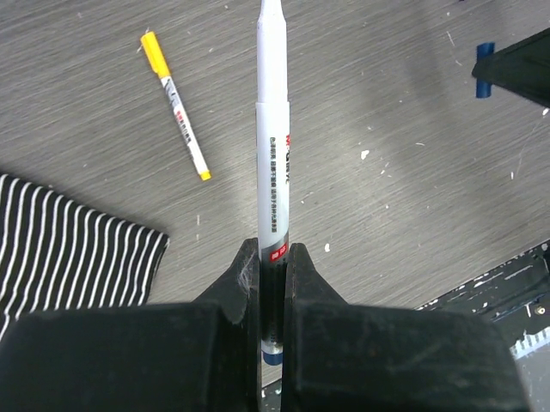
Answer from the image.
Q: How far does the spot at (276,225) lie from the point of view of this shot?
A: The camera is 10.6 centimetres from the spot at (276,225).
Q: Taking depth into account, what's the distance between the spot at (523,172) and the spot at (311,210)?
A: Roughly 25.9 centimetres.
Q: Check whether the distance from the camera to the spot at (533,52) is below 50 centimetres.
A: yes
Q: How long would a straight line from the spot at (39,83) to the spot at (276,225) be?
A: Somewhere around 30.7 centimetres.
